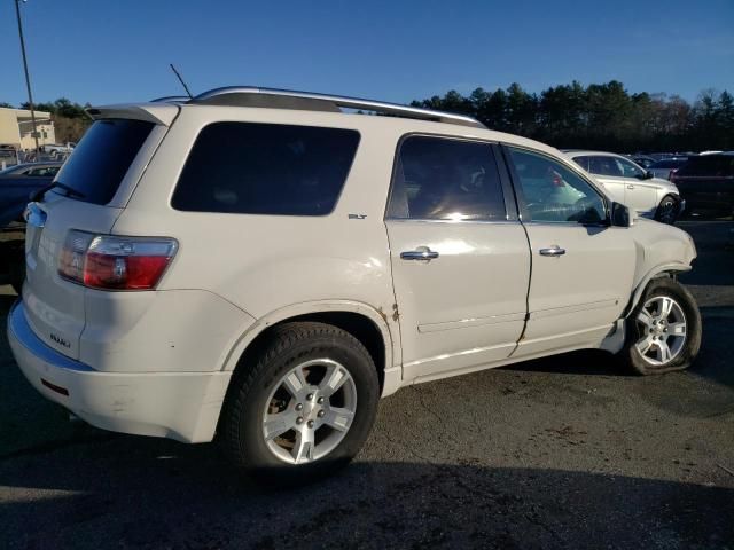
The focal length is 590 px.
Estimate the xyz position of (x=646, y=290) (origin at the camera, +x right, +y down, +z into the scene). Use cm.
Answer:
(212, 12, 450)

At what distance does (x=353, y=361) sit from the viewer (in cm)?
301

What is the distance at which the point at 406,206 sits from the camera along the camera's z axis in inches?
129

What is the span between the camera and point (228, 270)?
2.64 meters

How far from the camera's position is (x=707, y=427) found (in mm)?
3807

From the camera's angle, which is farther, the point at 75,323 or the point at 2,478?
the point at 2,478

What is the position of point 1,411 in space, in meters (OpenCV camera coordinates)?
(-2.37, 0.89, 3.84)

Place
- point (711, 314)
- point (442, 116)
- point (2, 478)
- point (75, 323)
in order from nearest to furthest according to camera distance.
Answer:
point (75, 323) → point (2, 478) → point (442, 116) → point (711, 314)

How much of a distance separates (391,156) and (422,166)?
9.9 inches

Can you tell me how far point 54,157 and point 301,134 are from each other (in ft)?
121

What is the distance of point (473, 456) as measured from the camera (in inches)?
133

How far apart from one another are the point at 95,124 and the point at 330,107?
1.30 meters

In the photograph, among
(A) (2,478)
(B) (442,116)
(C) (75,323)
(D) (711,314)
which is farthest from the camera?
(D) (711,314)

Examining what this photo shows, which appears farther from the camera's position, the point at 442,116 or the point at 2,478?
the point at 442,116

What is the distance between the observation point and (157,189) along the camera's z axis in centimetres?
261

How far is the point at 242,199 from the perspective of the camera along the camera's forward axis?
2.78 m

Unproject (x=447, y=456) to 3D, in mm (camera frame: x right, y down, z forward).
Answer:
(462, 1038, 3385)

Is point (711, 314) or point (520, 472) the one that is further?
point (711, 314)

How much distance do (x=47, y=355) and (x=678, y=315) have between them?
4.48 metres

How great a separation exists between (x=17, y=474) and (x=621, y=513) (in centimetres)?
305

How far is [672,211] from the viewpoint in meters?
14.7

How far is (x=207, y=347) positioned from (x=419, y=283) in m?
1.20

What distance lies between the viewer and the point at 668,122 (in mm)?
59656
